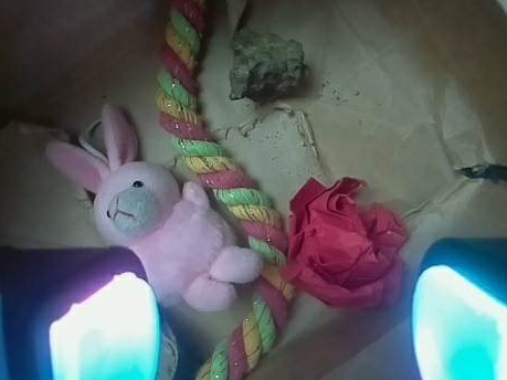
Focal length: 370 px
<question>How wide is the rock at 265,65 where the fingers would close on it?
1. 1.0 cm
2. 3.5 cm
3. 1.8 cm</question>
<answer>2. 3.5 cm</answer>
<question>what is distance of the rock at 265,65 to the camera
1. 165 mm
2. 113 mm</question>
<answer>1. 165 mm</answer>
